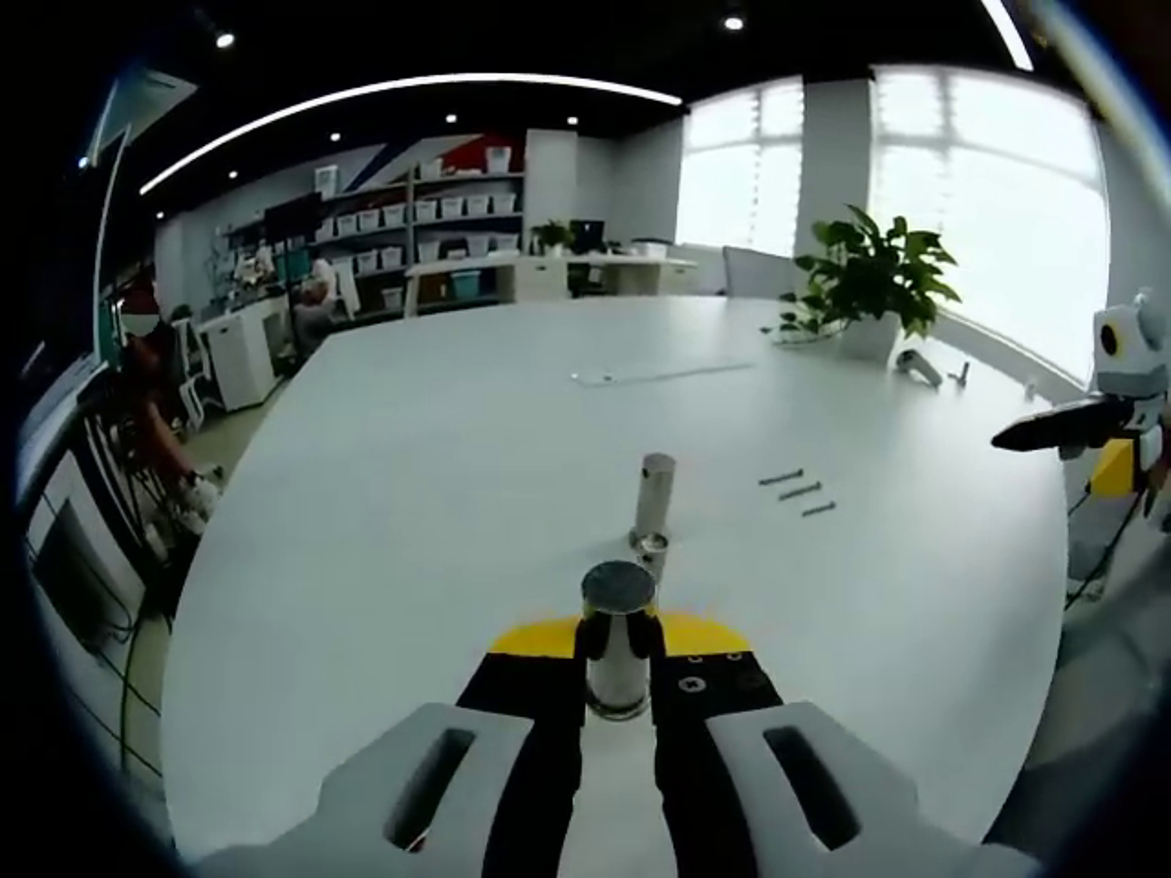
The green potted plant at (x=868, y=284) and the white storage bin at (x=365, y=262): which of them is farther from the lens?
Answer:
I think the white storage bin.
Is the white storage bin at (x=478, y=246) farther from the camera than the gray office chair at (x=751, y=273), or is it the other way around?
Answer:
The white storage bin is more distant.
